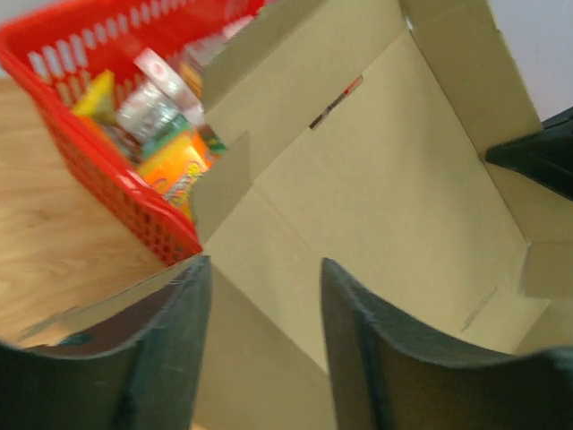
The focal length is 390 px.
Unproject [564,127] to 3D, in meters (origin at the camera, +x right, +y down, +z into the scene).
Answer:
(0.203, -0.064, 0.291)

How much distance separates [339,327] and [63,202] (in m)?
0.529

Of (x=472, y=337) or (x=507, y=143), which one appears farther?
(x=472, y=337)

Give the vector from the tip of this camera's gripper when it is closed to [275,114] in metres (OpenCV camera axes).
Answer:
(0.001, -0.085, 0.106)

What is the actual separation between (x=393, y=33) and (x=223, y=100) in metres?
0.157

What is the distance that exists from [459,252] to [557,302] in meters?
0.146

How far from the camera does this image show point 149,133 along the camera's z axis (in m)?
0.496

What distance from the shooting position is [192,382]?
11.1 cm

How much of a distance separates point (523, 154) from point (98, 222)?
0.505 meters

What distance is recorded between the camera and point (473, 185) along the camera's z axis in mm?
361

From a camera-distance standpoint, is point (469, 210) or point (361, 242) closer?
point (361, 242)

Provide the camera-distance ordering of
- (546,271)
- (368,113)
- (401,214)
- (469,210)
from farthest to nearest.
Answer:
(546,271)
(469,210)
(401,214)
(368,113)

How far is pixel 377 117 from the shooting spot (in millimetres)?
304

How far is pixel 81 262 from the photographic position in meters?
0.499

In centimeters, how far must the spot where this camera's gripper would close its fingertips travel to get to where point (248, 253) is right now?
12.0

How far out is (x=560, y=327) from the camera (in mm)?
396

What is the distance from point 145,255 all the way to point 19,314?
0.165m

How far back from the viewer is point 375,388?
0.074m

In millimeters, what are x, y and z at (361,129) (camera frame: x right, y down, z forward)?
(57, -65, 299)

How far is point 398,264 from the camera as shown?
33.0 cm

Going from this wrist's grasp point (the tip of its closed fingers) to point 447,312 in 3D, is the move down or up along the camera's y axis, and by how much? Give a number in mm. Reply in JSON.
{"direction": "down", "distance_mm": 70}

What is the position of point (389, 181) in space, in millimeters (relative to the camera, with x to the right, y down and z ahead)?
(82, -27, 316)

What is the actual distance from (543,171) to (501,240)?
0.090 m

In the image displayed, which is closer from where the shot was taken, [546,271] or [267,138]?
[267,138]

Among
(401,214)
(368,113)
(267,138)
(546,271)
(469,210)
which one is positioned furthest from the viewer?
(546,271)

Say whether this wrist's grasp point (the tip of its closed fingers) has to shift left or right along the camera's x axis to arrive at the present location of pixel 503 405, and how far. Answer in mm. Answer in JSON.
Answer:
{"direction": "right", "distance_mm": 31}

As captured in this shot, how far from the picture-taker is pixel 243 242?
0.867ft
